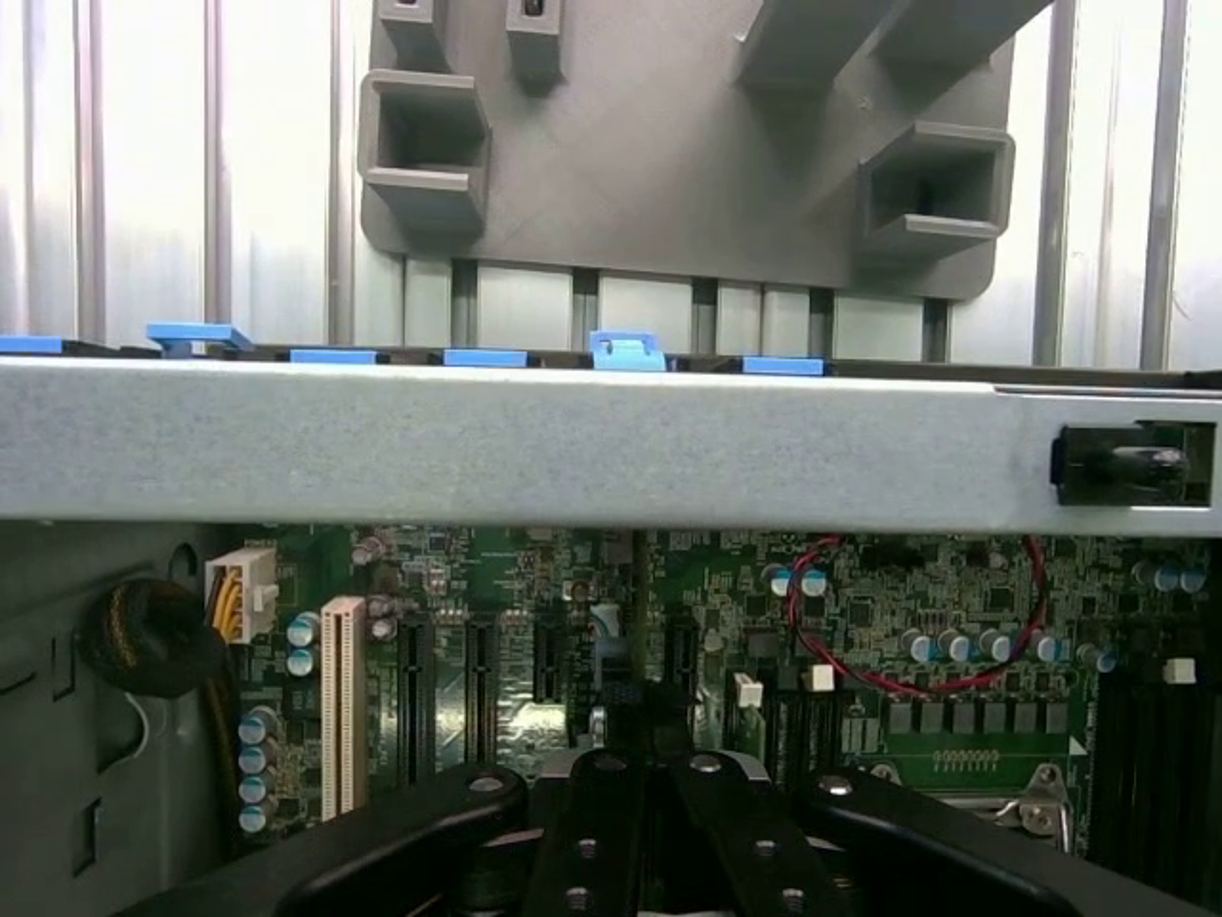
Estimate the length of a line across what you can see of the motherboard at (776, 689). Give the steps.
Physical span ≈ 27.4 cm
Edge pixels: (239, 683), (1098, 693)
Span in the image = √((1098 - 239)² + (693 - 683)²) = 859 px
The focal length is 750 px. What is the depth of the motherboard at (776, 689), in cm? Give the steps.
Depth = focal length × physical span / span in the image = 750 × 27.4 / 859 = 23.9 cm
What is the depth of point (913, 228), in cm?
20.8
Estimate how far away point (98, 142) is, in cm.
23.9
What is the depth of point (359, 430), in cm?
7.9
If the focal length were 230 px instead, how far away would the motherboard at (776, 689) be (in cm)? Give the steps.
Depth = focal length × physical span / span in the image = 230 × 27.4 / 859 = 7.3 cm
